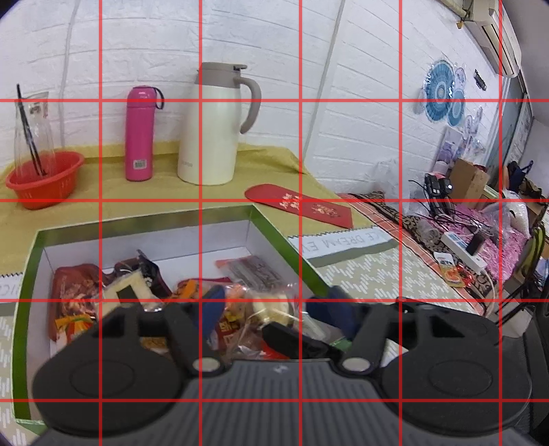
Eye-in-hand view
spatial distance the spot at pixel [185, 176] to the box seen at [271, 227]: 30.3 cm.
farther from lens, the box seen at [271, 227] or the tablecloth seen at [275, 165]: The tablecloth.
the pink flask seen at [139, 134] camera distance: 42.5 cm.
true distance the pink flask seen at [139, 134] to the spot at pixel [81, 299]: 35.6 cm.
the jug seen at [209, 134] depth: 46.8 cm.
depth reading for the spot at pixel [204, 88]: 42.7 cm.
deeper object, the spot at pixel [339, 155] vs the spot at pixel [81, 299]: The spot at pixel [339, 155].
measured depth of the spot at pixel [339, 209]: 53.8 cm.
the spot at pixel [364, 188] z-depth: 98.0 cm.
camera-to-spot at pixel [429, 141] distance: 104.1 cm.
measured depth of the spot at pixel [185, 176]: 50.7 cm.
